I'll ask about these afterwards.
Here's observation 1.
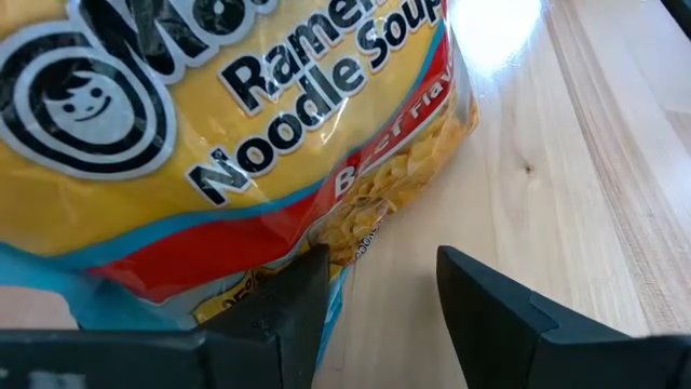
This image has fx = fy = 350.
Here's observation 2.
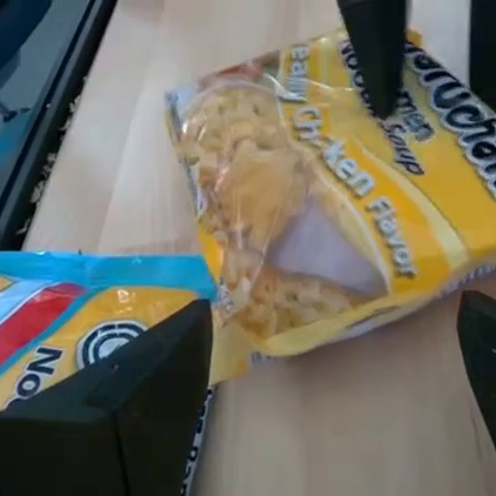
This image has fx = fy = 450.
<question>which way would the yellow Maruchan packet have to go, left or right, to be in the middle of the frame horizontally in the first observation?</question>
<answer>right</answer>
